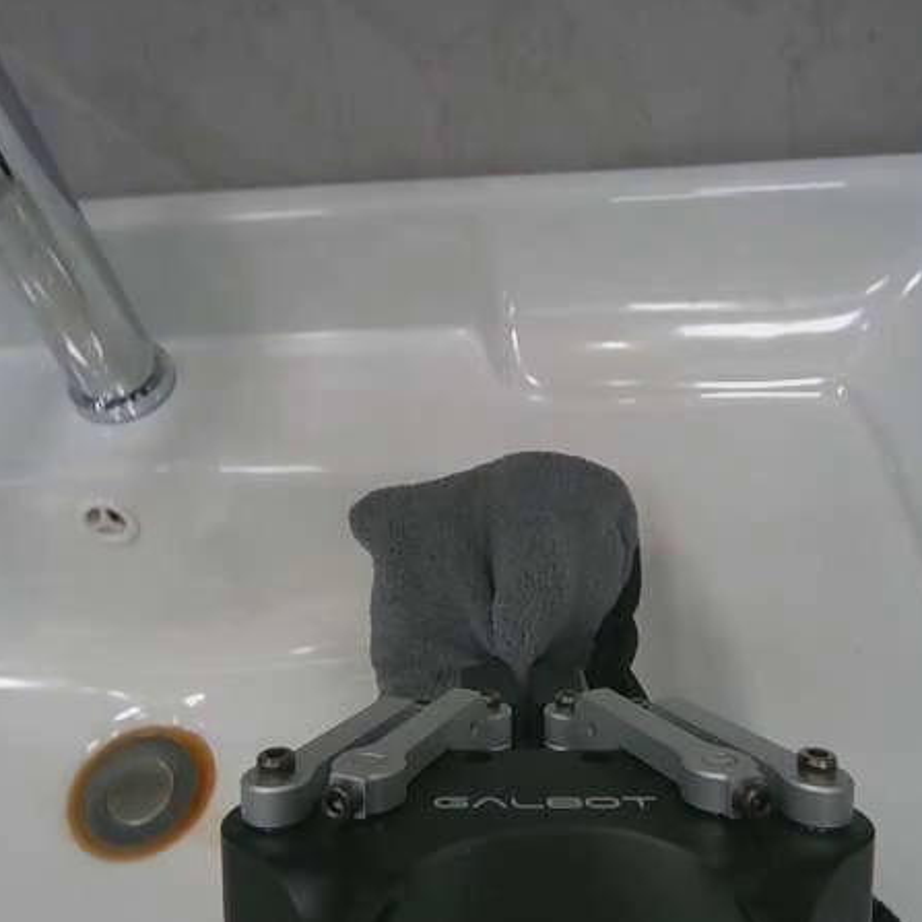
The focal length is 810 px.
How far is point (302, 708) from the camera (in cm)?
40.7
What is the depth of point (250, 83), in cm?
35.4
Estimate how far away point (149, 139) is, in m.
0.373
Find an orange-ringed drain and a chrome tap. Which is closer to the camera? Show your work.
Orange-ringed drain: at (143, 786), depth: about 40.0 cm
Chrome tap: at (23, 229), depth: about 31.3 cm
Comparison: 31.3 < 40.0
Answer: chrome tap
